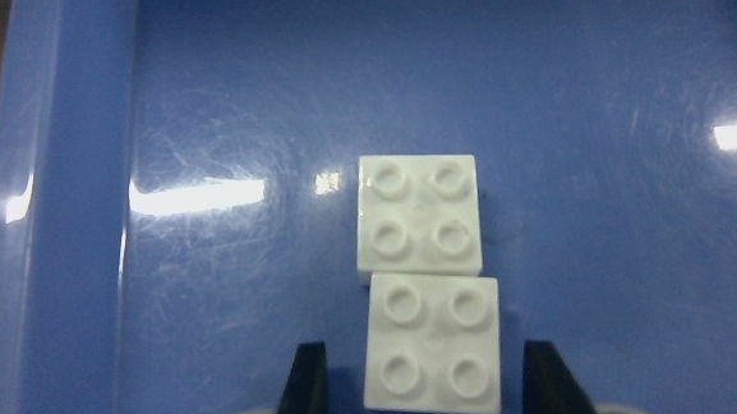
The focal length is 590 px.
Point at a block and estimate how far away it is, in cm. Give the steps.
Pixel: (433, 332)
Edge pixels: (431, 411), (437, 276)
Span in pixels = sqrt((437 - 431)^2 + (411 - 276)^2) = 135 px
Physical span: about 3.2 cm
Depth = focal length * physical span / span in pixels = 590 * 3.2 / 135 = 14.0 cm
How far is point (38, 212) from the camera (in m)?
0.147
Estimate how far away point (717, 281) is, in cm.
16.9
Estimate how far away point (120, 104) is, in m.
0.191
